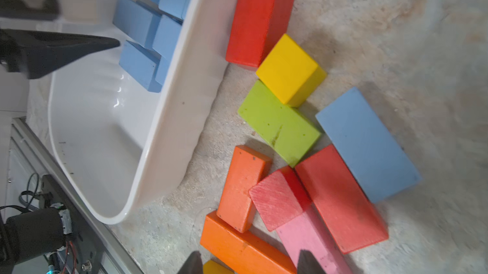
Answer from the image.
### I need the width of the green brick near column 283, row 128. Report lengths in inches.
Just about 1.2 inches.

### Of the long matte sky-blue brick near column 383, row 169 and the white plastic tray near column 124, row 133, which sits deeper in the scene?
The white plastic tray, it's more distant.

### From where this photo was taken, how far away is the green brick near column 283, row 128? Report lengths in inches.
It's 6.1 inches away.

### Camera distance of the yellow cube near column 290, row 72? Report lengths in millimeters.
It's 137 millimeters away.

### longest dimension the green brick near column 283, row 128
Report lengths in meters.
It's 0.059 meters long.

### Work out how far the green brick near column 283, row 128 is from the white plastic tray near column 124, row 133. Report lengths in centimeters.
That's roughly 21.1 centimeters.

